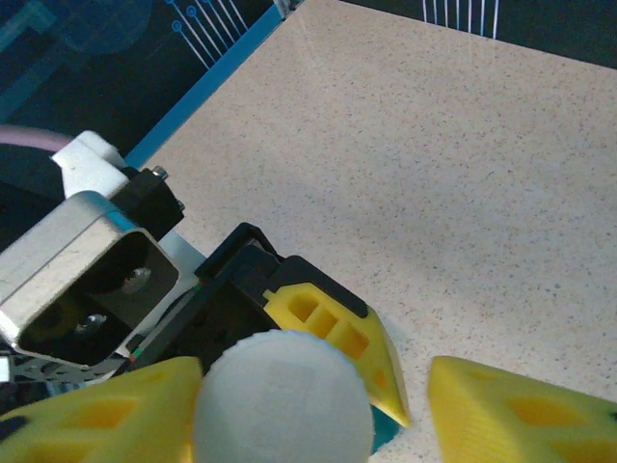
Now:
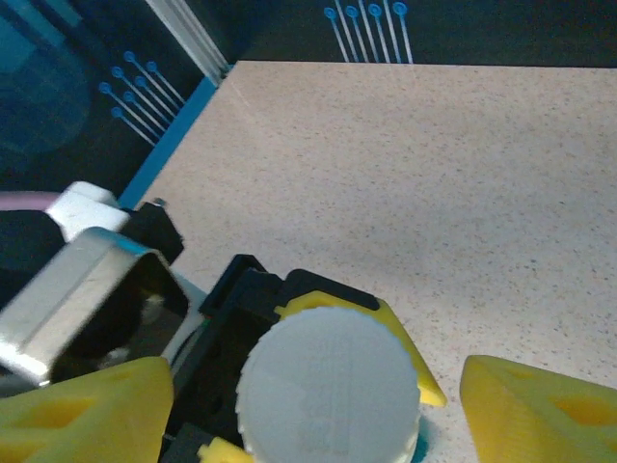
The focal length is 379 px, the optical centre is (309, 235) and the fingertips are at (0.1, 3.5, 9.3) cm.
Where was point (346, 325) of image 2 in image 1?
[311, 360]
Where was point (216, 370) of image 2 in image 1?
[200, 335]
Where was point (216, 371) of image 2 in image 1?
[199, 336]
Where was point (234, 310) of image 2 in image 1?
[226, 283]
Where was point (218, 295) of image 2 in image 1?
[213, 264]
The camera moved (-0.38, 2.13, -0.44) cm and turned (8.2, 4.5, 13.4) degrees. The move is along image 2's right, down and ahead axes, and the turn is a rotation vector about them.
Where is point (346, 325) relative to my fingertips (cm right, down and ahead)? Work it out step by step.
Same point in image 1: (311, 360)
Lens distortion: small
Corrected for the turn = (311, 360) rotated by (-8.2, -4.5, -13.4) degrees = (318, 422)
Disparity in y = 422 - 325 = 97 px
Pixels from centre = 422 - 235 = 187 px
Depth = (focal length * move down - pixels from centre * move ahead) / disparity = (379 * 2.13 - 187 * (-0.44)) / 97 = (807.27 - (-82.28)) / 97 = 889.55 / 97 = 9.2 cm
Right of the camera = (x - centre x) * depth / focal length = (346 - 309) * 9.2 / 379 = 0.9 cm
Down from the camera = (y - centre y) * depth / focal length = (325 - 235) * 9.2 / 379 = 2.2 cm
Offset = (right, down, depth) - fingertips = (0.9, 2.2, 9.2) - (0.1, 3.5, 9.3) = (0.8, -1.3, -0.1) cm
Is that point where the fingertips would close? maybe
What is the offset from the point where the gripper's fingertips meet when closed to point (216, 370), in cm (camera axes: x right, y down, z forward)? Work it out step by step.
Same point in image 1: (200, 335)
Lens distortion: small
Corrected for the turn = (200, 335) rotated by (-8.2, -4.5, -13.4) degrees = (195, 427)
Disparity in y = 427 - 370 = 57 px
Pixels from centre = 427 - 235 = 192 px
Depth = (focal length * move down - pixels from centre * move ahead) / disparity = (379 * 2.13 - 192 * (-0.44)) / 57 = (807.27 - (-84.48)) / 57 = 891.75 / 57 = 15.6 cm
Right of the camera = (x - centre x) * depth / focal length = (216 - 309) * 15.6 / 379 = -3.8 cm
Down from the camera = (y - centre y) * depth / focal length = (370 - 235) * 15.6 / 379 = 5.6 cm
Offset = (right, down, depth) - fingertips = (-3.8, 5.6, 15.6) - (0.1, 3.5, 9.3) = (-3.9, 2.1, 6.3) cm
Is that point where the fingertips would close? no
